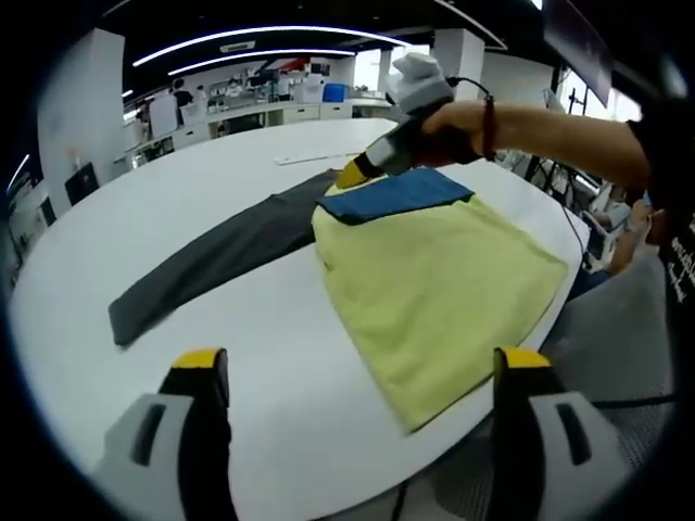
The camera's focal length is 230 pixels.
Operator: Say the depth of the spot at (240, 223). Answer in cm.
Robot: ~30.5 centimeters
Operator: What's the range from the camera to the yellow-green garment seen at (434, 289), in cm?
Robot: ~23.7 centimeters
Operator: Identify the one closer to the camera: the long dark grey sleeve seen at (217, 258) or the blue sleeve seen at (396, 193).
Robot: The long dark grey sleeve
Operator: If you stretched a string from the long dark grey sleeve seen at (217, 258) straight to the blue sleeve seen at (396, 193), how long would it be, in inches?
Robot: ~12.0 inches
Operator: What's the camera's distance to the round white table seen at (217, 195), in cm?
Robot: ~37.7 centimeters
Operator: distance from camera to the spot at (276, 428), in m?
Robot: ~0.125 meters
